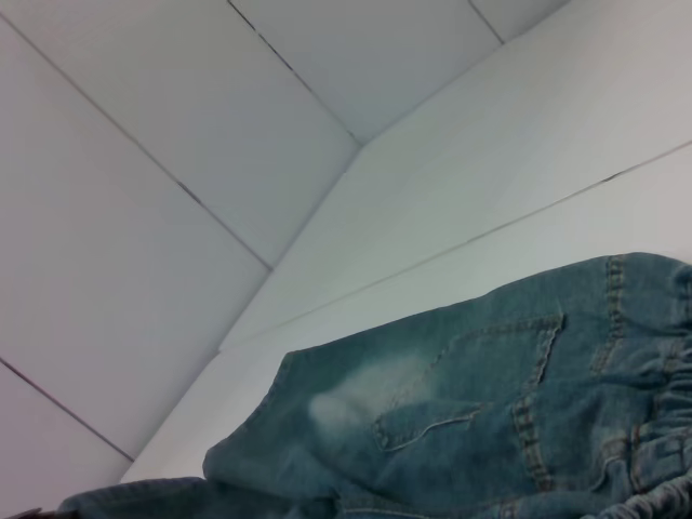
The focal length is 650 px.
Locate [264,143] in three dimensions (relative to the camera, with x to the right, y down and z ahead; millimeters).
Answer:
(-163, -221, 1219)

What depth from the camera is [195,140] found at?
1.131m

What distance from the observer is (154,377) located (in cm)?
98.7

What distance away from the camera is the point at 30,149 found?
0.961 metres

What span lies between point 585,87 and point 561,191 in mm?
196

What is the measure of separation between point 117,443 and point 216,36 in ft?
2.417

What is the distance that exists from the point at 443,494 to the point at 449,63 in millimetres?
926

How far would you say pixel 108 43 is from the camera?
108.2 cm

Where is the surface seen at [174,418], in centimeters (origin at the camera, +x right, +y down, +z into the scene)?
(-25.2, 22.3, 93.6)

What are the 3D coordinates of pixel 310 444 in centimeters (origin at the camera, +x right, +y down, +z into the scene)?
(-3.2, 14.4, 51.6)

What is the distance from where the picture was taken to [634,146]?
0.520m

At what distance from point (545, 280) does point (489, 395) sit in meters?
0.084

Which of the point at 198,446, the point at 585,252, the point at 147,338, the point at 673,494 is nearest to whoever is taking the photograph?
the point at 673,494

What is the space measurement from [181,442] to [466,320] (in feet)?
1.603

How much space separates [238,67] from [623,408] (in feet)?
3.565

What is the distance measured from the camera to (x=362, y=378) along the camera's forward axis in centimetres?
56.9

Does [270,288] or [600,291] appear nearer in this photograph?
[600,291]

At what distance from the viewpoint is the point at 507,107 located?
2.752 feet

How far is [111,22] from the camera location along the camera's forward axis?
1097 millimetres

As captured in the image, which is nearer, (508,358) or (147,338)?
(508,358)

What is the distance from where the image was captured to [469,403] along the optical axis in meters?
0.374

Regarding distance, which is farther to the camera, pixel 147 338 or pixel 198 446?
pixel 147 338

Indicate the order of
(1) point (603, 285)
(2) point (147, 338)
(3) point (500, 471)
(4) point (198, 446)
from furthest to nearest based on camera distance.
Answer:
(2) point (147, 338) > (4) point (198, 446) > (1) point (603, 285) > (3) point (500, 471)
